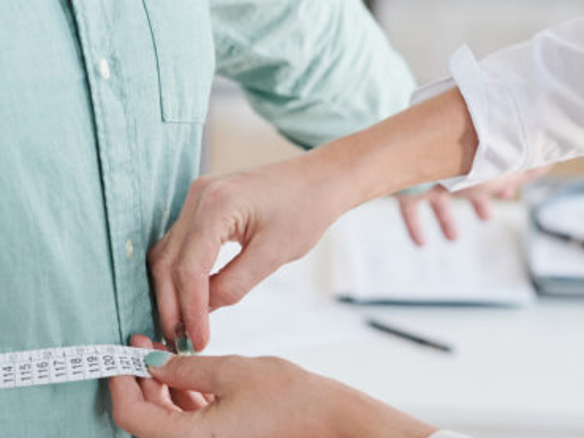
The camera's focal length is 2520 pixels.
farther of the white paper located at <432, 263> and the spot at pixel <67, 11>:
white paper located at <432, 263>
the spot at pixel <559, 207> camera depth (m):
2.178
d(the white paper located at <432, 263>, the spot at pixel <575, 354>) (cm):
20.7
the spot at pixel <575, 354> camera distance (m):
1.962
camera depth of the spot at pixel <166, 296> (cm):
136.2
